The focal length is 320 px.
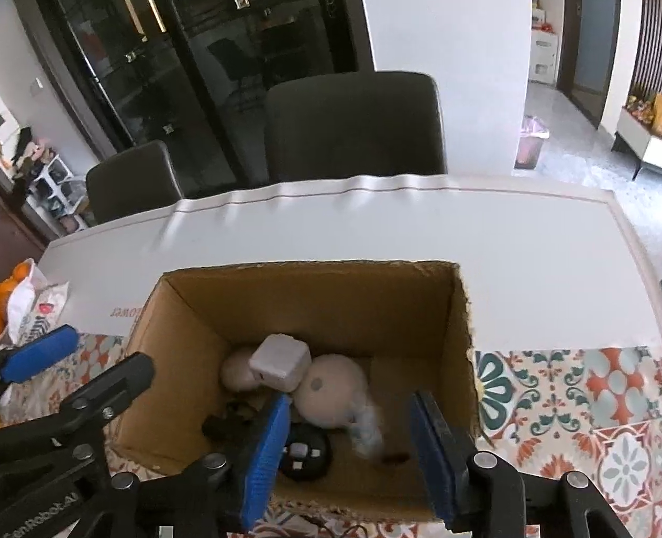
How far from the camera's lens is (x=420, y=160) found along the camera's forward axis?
614 mm

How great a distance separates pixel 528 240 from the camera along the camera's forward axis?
1.232ft

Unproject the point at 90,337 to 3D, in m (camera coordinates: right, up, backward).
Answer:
(-0.427, -0.101, -0.445)

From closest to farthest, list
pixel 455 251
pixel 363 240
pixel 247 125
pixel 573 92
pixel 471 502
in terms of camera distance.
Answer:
pixel 471 502 < pixel 455 251 < pixel 363 240 < pixel 247 125 < pixel 573 92

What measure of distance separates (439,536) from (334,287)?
0.238 metres

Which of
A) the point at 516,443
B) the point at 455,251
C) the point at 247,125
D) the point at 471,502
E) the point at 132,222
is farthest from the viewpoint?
the point at 247,125

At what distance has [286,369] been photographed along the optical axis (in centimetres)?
26.6

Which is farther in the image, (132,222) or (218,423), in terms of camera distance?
(132,222)

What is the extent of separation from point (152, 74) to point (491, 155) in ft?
5.524

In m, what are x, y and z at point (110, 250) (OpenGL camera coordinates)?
(-0.480, 0.060, -0.588)

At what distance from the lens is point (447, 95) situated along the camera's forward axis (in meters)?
1.103

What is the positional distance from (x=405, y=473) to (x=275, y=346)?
16.6cm

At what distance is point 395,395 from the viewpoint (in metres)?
0.282

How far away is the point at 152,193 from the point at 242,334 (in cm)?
53.2

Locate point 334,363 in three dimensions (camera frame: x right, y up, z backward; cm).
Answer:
(0.3, -8.7, -28.9)

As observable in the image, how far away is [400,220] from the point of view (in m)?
0.439

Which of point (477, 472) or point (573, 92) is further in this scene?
point (573, 92)

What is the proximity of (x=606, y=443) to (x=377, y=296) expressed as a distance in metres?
0.289

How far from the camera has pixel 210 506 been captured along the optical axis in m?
0.058

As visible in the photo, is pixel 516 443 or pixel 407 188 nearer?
pixel 516 443

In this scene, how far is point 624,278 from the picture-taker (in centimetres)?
30.6

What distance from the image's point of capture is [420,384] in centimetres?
28.4

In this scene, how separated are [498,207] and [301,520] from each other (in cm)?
46.6
